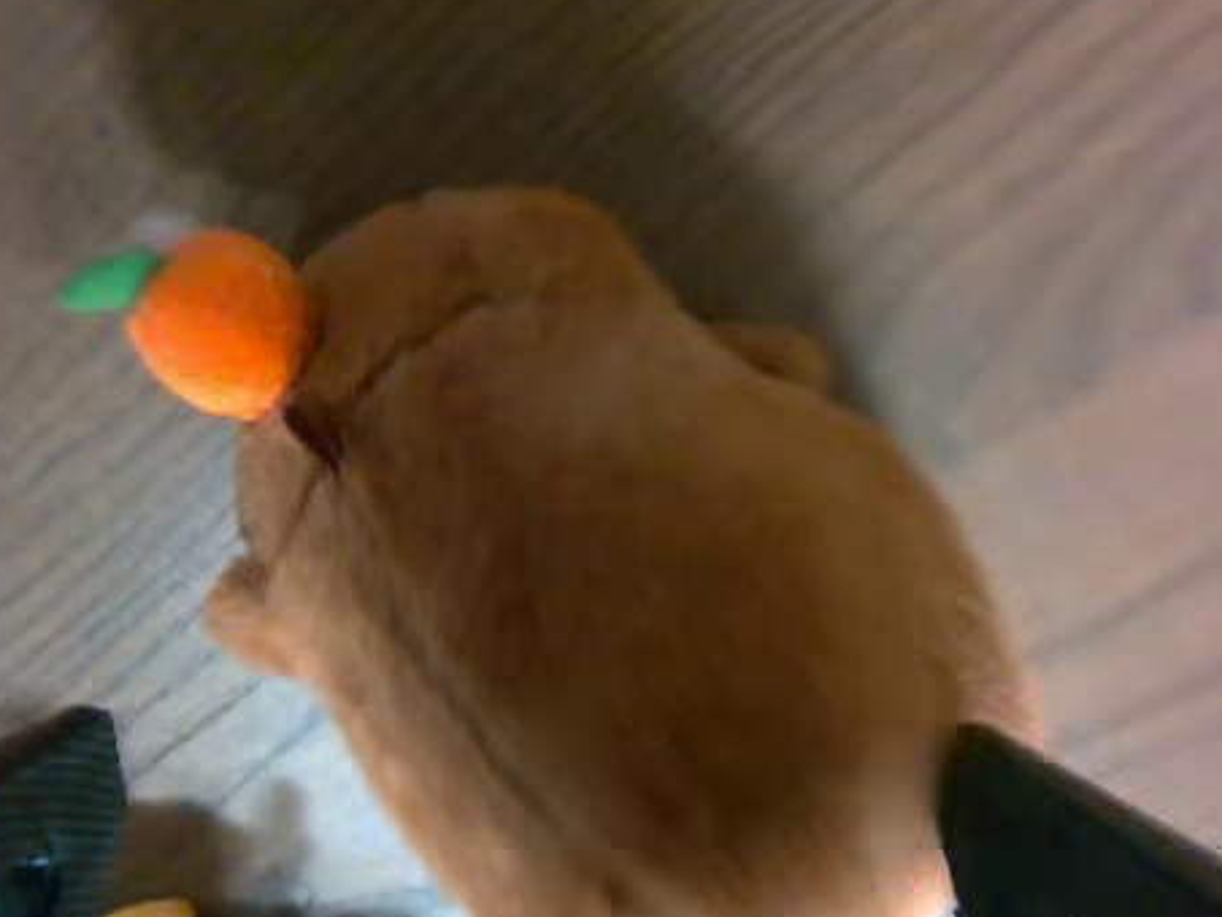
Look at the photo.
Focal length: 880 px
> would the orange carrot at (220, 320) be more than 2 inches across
No.
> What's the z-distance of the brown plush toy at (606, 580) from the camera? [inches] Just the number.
3.4
